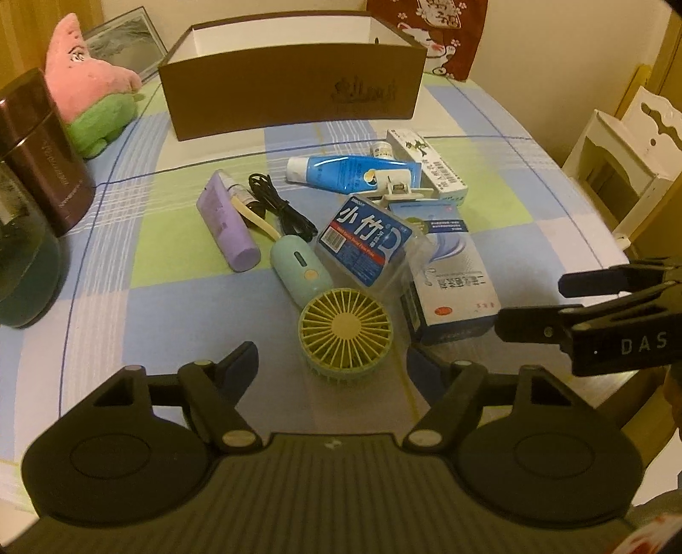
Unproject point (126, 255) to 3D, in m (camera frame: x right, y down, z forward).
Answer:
(-0.208, -0.015, 0.273)

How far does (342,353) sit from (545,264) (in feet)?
0.816

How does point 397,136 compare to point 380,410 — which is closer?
point 380,410

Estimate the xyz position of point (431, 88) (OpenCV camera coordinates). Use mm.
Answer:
(184, -338, 502)

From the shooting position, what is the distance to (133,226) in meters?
0.294

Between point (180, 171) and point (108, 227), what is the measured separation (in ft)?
0.365

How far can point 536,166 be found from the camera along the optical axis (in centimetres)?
39.4

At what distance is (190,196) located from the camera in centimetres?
32.1

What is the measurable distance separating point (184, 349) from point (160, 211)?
167 mm

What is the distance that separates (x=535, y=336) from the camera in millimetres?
134

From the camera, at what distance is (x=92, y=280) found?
0.253 metres

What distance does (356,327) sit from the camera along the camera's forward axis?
8.18 inches

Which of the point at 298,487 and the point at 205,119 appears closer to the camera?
the point at 298,487

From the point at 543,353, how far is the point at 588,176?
120.3cm

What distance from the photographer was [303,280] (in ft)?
0.762

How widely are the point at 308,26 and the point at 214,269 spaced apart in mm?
494

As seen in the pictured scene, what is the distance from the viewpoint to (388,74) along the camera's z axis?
0.356m

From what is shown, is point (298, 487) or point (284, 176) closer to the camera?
point (298, 487)

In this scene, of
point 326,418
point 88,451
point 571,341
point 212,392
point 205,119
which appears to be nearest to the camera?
point 88,451

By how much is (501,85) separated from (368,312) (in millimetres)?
1022

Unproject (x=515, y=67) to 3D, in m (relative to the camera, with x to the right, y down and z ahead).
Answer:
(0.597, -0.664, 0.753)

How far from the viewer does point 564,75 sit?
0.774 metres

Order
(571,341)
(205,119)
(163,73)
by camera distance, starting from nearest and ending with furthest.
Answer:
1. (571,341)
2. (163,73)
3. (205,119)
